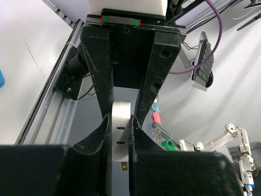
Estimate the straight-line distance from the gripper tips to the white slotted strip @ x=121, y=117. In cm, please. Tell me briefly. The white slotted strip @ x=121, y=117 is located 1.7 centimeters from the end effector's fingertips.
